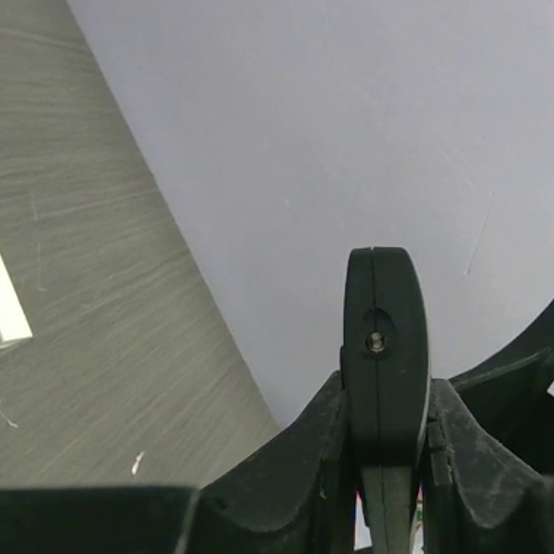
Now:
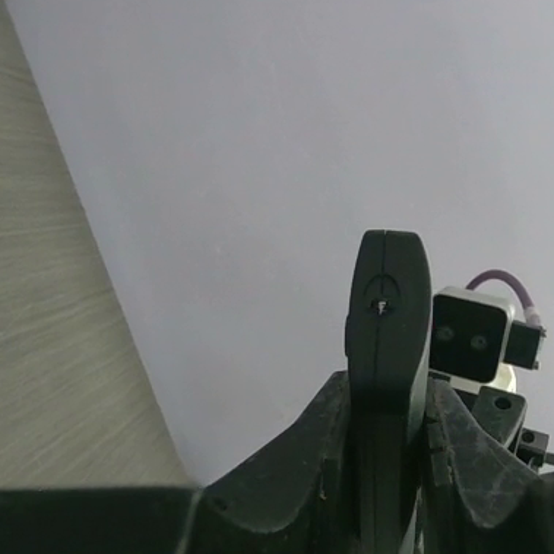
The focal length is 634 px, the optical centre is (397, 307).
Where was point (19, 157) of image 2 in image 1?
[84, 129]
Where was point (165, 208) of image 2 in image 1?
[230, 165]
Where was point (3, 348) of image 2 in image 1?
[92, 319]
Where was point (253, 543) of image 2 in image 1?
on the gripper
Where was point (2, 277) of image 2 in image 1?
[82, 250]
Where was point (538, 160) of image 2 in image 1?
out of view
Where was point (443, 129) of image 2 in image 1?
[507, 50]
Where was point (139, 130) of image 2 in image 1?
[196, 88]
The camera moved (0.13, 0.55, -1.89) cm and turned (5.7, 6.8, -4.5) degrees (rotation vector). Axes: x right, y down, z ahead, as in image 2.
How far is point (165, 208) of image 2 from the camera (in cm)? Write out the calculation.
Same point in image 1: (230, 165)
Lens distortion: small
Without the rotation = (230, 165) rotated by (-5.7, -6.8, 4.5) degrees = (160, 210)
Shift in x = 160 - 165 = -5 px, too small to triangulate
Estimated depth ≈ 78.9 cm
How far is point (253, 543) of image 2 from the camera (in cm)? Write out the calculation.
Same point in image 1: it moves with the camera, so can't triangulate
Estimated depth ≈ 4.5 cm
